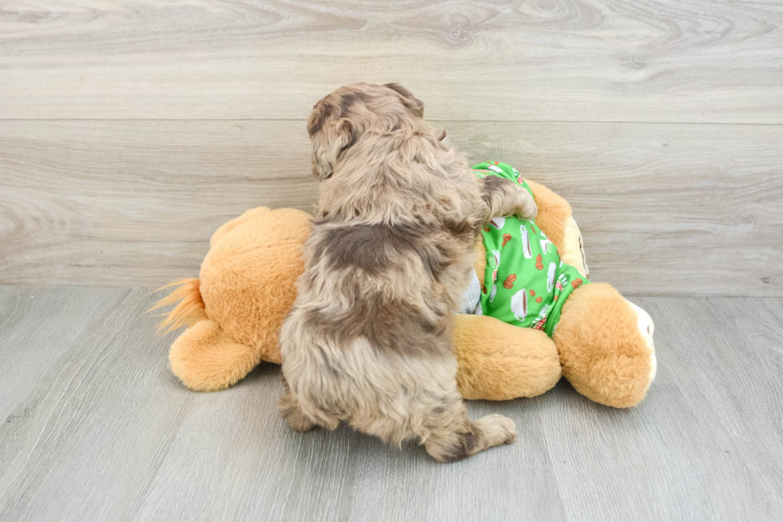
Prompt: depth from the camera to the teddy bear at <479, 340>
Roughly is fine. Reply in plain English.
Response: The teddy bear at <479, 340> has a depth from the camera of 53 cm.

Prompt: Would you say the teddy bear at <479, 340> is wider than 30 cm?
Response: no

